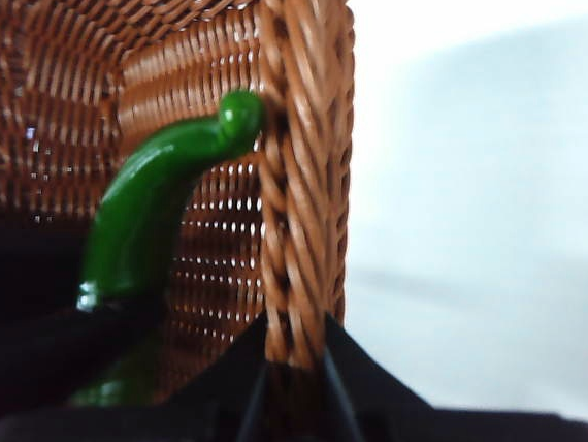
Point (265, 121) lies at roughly 0.110 m from the camera.
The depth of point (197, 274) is 0.205 m.
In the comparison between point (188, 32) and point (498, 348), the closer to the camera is point (188, 32).
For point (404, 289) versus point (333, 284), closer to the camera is point (333, 284).
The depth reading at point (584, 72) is 0.286 m.
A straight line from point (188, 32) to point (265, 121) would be 0.127 m long.
